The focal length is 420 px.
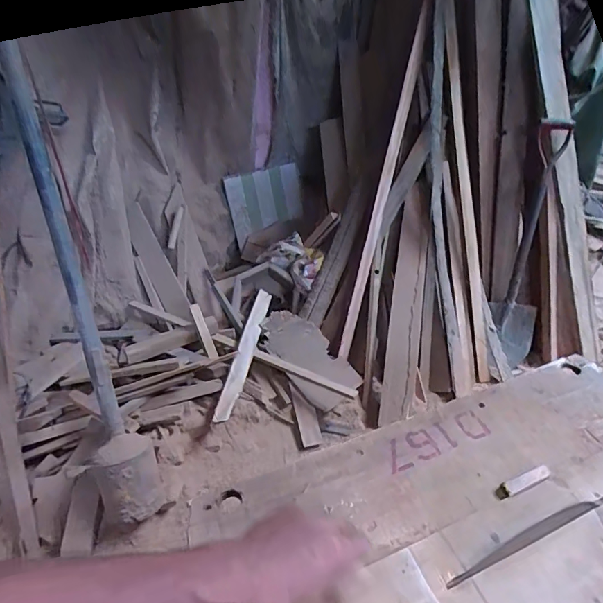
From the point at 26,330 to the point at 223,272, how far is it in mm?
931

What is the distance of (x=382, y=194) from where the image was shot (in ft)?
5.510

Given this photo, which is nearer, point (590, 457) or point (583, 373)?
point (590, 457)

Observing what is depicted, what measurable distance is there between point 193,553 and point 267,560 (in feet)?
0.223

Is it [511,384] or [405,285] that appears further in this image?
[405,285]

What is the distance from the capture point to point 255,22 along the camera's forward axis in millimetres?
2186

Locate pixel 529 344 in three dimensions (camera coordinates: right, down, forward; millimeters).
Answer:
(904, 171, 1681)

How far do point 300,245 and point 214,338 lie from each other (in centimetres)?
56.2

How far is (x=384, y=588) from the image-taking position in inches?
18.93

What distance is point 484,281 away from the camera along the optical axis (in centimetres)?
166.5

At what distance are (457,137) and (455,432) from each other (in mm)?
1315

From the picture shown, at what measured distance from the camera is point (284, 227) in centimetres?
220.8

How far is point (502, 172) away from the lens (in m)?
1.573

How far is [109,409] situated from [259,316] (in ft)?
2.246

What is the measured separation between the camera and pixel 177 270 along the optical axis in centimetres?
184.8

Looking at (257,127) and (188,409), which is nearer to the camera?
(188,409)

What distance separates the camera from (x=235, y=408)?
149.2 cm

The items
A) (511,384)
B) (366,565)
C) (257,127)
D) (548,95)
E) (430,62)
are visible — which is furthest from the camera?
(257,127)

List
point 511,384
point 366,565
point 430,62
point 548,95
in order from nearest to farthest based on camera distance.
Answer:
point 366,565 → point 511,384 → point 548,95 → point 430,62

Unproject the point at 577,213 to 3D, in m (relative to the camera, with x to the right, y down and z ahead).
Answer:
(1.011, -0.321, 1.554)

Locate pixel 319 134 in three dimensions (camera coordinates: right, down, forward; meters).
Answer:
(0.097, -0.883, 2.241)

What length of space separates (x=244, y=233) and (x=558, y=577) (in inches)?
78.14

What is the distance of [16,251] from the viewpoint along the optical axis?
4.911 feet
